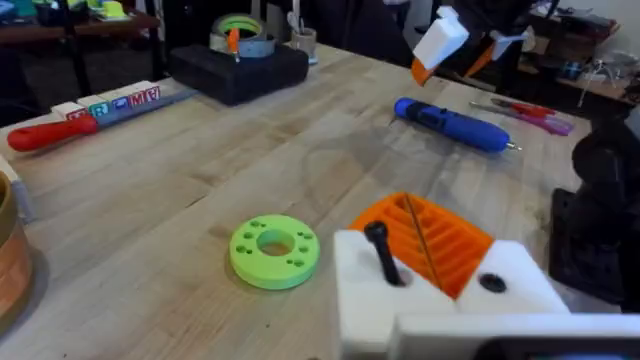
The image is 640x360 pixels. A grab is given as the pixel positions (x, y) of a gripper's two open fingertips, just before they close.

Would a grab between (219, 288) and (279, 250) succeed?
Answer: Yes

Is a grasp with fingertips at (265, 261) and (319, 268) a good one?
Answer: No

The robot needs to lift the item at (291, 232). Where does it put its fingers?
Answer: [[231, 286], [281, 254]]

